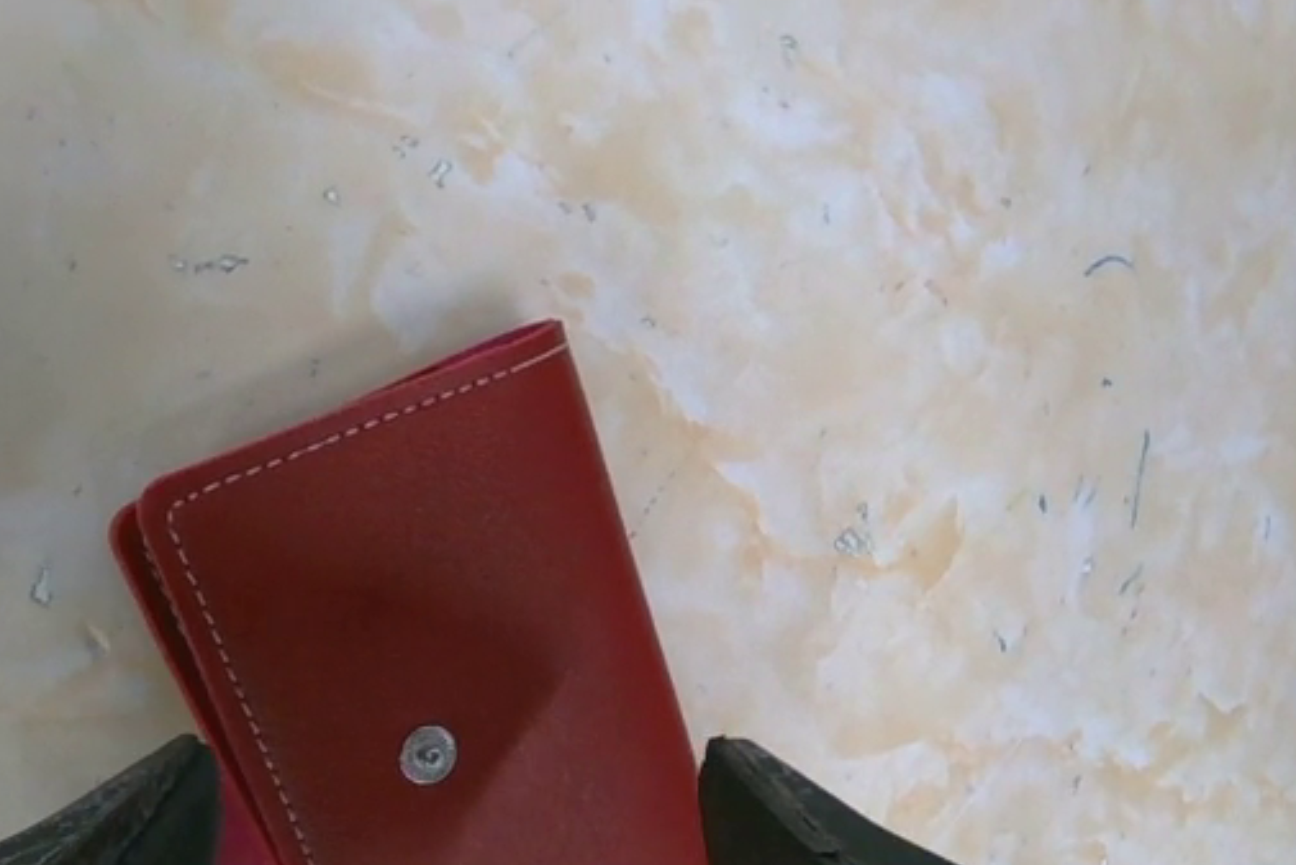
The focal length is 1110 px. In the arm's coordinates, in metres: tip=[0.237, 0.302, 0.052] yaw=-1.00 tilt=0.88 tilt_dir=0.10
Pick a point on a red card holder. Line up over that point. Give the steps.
Red card holder: at (432, 699)
Going straight down, the gripper lands at: (410, 731)
Error right in the picture ≈ 0.003 m
Error up in the picture ≈ 0.004 m
Picture right, in the arm's axes = (cos(yaw), sin(yaw)) = (cos(-1.00), sin(-1.00)) = (0.540, -0.841)
Picture up, in the arm's axes = (-sin(yaw), cos(yaw)) = (0.841, 0.540)
Move = error right * picture right + error up * picture up = 0.003 * (0.540, -0.841) + 0.004 * (0.841, 0.540) = (0.005, 0.000) m
Goal = tip + move = (0.237, 0.302) + (0.005, 0.000) = (0.242, 0.302) m
Length of the move = sqrt(0.005^2 + 0.000^2) = 0.005 m
Lined up already (within 0.02 m)? 0.005 < 0.02, so yes
